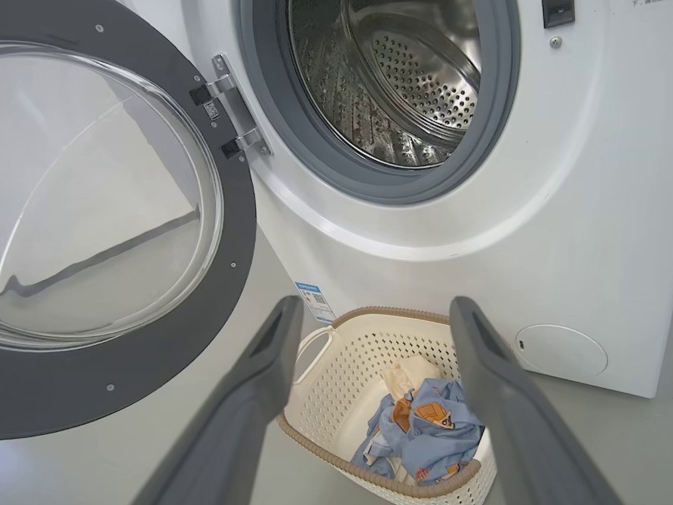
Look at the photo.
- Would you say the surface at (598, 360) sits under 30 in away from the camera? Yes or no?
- yes
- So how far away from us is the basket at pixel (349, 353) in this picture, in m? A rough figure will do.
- 0.54 m.
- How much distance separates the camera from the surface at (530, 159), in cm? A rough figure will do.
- About 31 cm from the camera.
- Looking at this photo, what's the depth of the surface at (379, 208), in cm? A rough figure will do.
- I'd estimate 47 cm.
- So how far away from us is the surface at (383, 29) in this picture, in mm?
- Maybe 611 mm.
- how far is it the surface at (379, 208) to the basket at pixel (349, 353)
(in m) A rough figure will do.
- Roughly 0.21 m.
